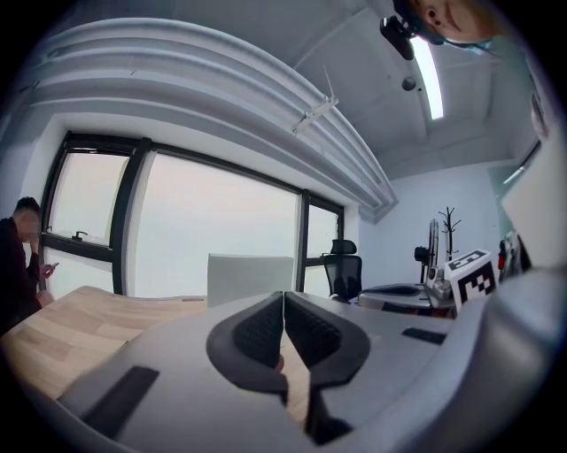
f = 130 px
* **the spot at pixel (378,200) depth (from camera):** 231.2 cm
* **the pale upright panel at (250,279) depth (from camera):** 32.8 cm
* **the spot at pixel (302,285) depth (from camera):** 150.0 cm
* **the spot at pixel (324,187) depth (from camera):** 152.7 cm
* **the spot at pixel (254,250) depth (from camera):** 128.7 cm
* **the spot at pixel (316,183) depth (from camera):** 146.0 cm
